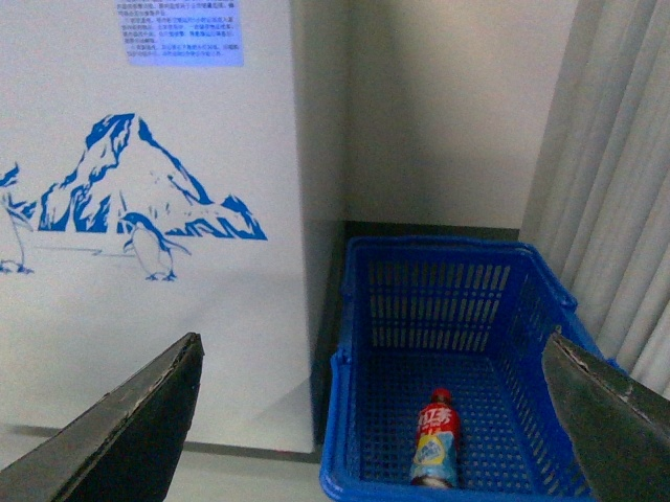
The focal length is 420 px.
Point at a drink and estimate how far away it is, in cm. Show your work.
Location: (438, 431)
Opposite edges: (417, 437), (459, 438)
Size in the image = √((459 − 417)² + (438 − 437)²) = 42 px
Real size ≈ 6.5 cm
Depth = focal length × real size ÷ size in the image = 420 × 6.5 ÷ 42 = 65.0 cm
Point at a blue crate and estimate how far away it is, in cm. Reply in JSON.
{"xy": [456, 314], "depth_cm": 80.2}
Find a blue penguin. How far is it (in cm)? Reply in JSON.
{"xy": [152, 248], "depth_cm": 42.2}
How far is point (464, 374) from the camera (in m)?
0.794
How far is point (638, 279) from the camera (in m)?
0.529
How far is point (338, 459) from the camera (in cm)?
43.4
